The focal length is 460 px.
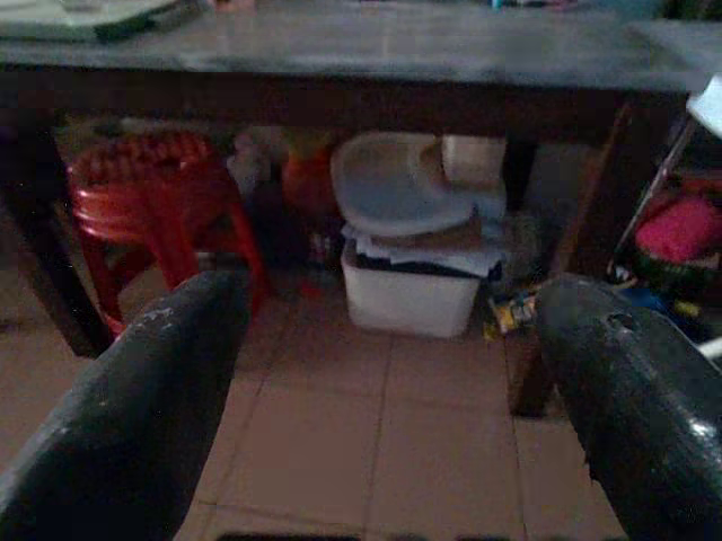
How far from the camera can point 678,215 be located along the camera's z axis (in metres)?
0.93

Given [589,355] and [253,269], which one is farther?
[253,269]

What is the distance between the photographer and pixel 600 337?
3.04 inches

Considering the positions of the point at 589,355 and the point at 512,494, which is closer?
the point at 589,355

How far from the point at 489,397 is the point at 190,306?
981mm

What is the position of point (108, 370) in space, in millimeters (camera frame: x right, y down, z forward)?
(-36, 14, 63)

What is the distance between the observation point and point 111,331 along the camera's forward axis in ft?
3.35

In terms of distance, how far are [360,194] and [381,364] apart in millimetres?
389

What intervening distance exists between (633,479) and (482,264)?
90.4cm

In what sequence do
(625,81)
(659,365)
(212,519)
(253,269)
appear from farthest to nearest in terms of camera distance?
(253,269) → (212,519) → (625,81) → (659,365)

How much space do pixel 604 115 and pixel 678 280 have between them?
0.55 meters

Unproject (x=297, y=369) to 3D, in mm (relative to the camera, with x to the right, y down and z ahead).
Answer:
(-157, 230, 1026)

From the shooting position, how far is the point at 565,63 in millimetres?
530

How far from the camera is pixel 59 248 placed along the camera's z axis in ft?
2.89

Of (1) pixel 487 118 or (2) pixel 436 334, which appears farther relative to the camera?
(2) pixel 436 334

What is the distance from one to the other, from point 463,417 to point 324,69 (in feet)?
2.37

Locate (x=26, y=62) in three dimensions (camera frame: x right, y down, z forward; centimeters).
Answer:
(-42.5, -25.5, 56.8)

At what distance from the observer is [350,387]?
0.99 meters

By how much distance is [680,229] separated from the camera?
0.92 m

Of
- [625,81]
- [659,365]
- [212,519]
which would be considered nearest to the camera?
[659,365]

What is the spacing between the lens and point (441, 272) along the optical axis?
973 mm

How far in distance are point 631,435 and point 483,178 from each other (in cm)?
106.8

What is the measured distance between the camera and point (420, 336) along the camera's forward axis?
109.4 cm
